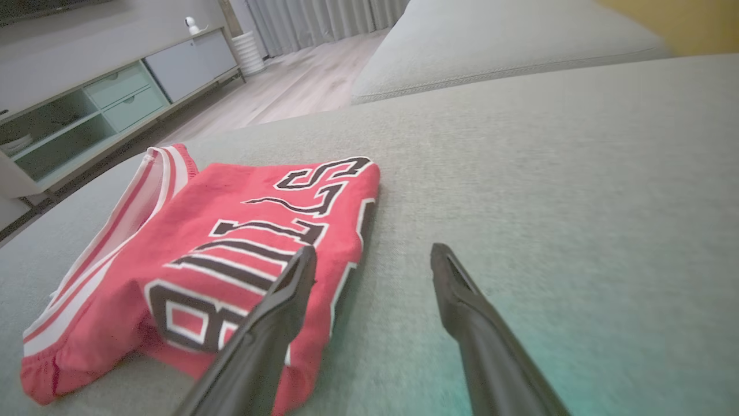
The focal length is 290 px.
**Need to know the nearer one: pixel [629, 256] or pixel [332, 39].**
pixel [629, 256]

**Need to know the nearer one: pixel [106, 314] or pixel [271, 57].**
pixel [106, 314]

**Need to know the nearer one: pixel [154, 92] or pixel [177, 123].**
pixel [154, 92]

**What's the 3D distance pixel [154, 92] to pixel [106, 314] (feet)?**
8.0 feet

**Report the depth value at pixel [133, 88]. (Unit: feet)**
5.7 feet

